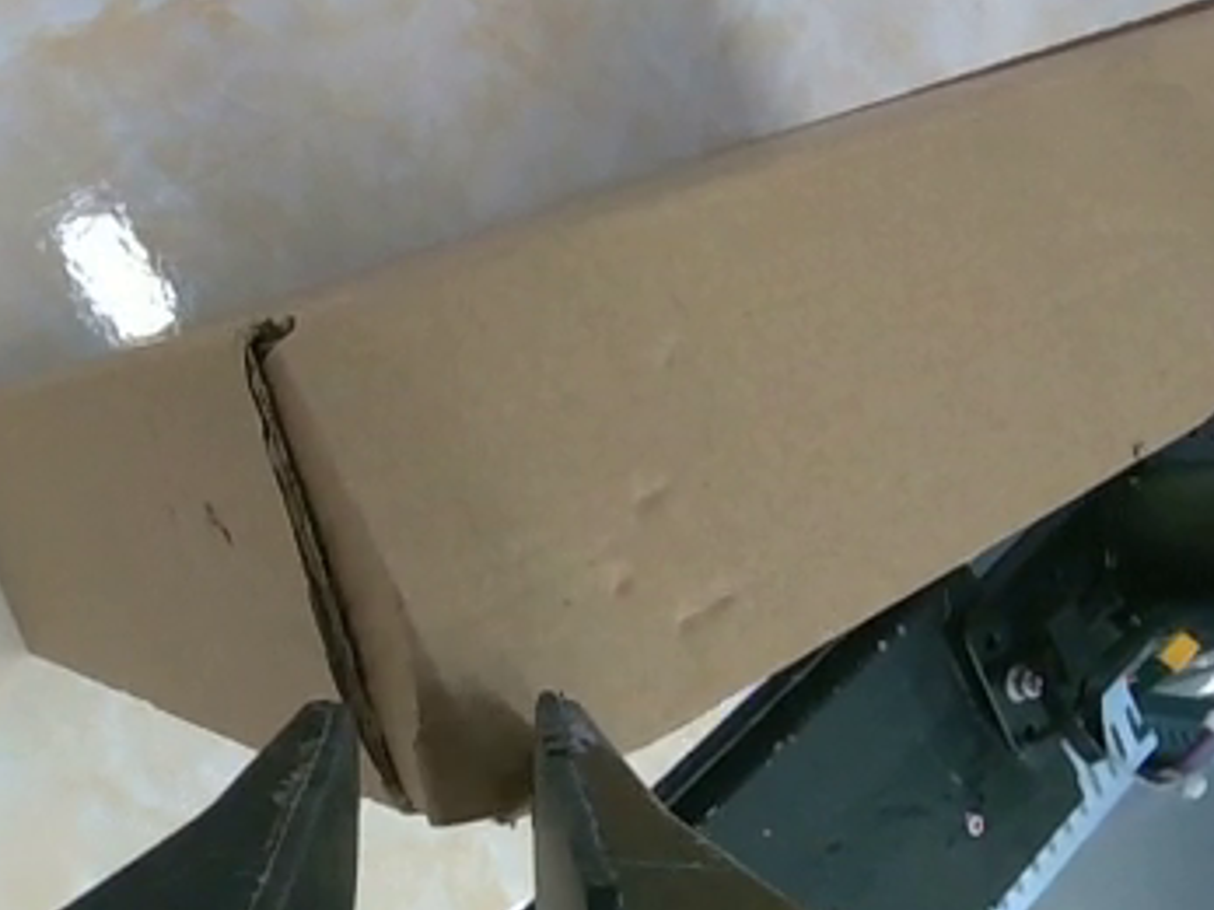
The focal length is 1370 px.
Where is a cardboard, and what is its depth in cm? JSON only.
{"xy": [627, 442], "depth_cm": 16.3}
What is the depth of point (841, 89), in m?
0.442
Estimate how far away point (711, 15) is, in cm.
41.3
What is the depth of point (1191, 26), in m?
0.229
